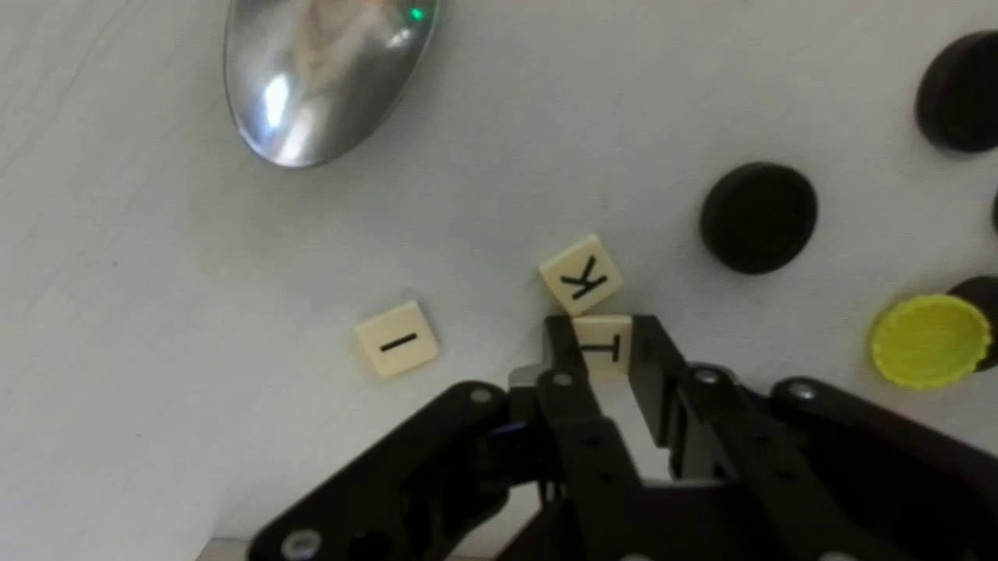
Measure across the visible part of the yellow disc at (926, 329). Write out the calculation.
True size ≈ 3.1 cm
Edges: (919, 295), (939, 387)
Apparent size = √((939 − 919)² + (387 − 295)²) = 94 px
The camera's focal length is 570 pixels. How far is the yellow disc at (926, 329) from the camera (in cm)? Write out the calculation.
Depth = focal length × true size ÷ apparent size = 570 × 3.1 ÷ 94 = 18.8 cm
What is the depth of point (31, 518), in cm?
17.4
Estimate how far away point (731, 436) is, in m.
0.099
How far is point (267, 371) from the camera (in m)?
0.165
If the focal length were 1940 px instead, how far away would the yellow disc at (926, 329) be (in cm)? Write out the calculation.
Depth = focal length × true size ÷ apparent size = 1940 × 3.1 ÷ 94 = 64.0 cm
